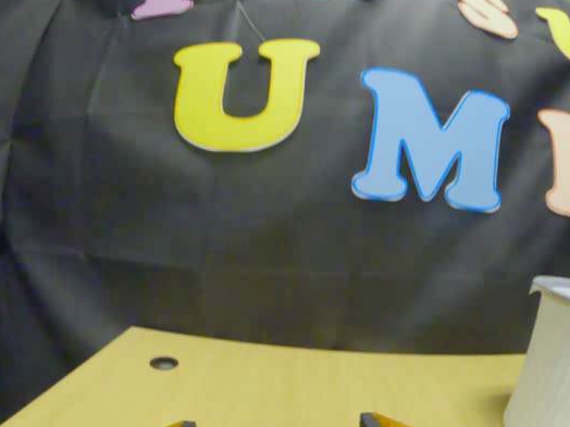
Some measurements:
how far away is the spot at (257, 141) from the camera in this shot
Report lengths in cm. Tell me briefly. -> 56.8 cm from the camera.
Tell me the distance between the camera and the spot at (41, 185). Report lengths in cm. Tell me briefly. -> Close to 58.6 cm.
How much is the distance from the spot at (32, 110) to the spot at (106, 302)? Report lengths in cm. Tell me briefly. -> The distance is about 51.0 cm.
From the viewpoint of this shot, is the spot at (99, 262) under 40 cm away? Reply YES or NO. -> NO
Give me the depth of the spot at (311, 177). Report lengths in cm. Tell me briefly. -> Estimated at 56.7 cm.
